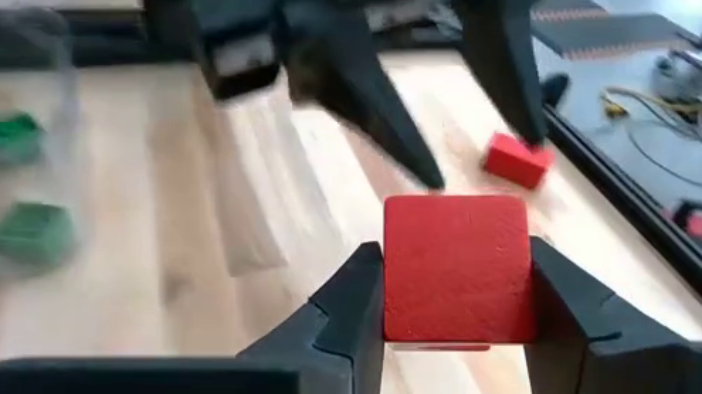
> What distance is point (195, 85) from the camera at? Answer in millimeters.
493 mm
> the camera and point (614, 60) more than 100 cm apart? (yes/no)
yes
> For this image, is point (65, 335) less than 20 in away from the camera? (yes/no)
yes
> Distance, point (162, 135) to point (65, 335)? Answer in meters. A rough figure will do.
0.20 m
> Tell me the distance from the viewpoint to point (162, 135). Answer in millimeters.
431 mm
